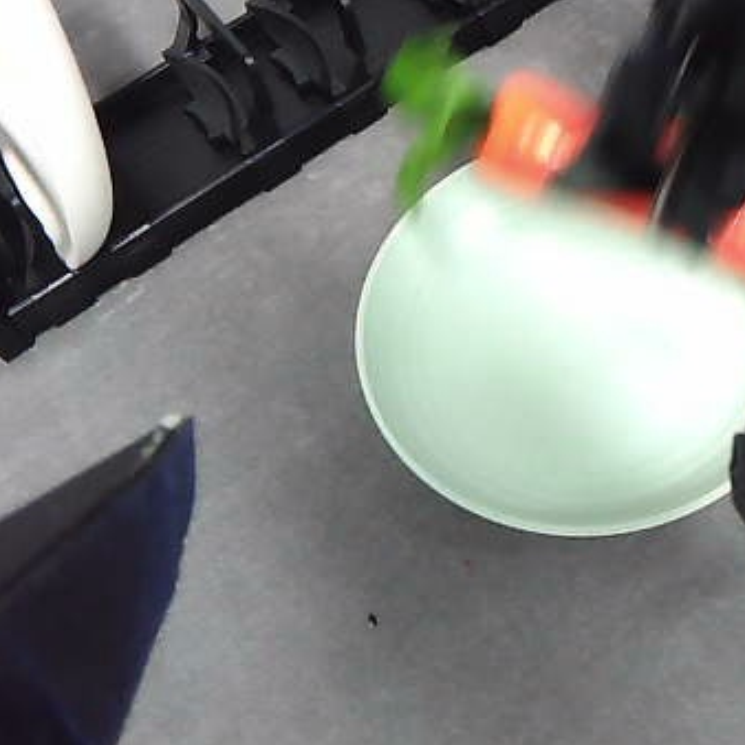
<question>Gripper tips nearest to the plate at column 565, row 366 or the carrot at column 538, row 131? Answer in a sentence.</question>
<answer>The carrot, it's closer.</answer>
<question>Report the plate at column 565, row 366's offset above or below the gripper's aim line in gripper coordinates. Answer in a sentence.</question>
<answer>Go 5.4 inches down.</answer>
